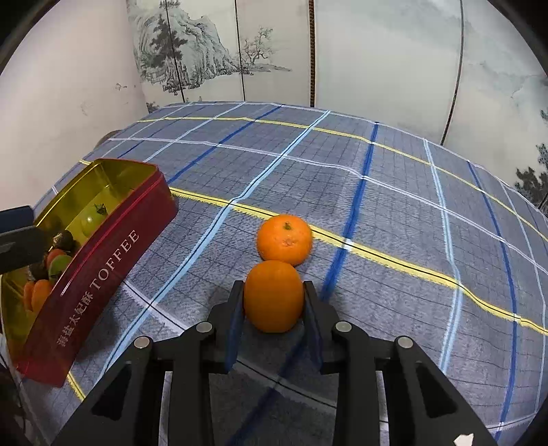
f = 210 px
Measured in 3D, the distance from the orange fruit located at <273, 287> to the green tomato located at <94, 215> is 19.4 cm.
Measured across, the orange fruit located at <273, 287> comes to 3.0 cm.
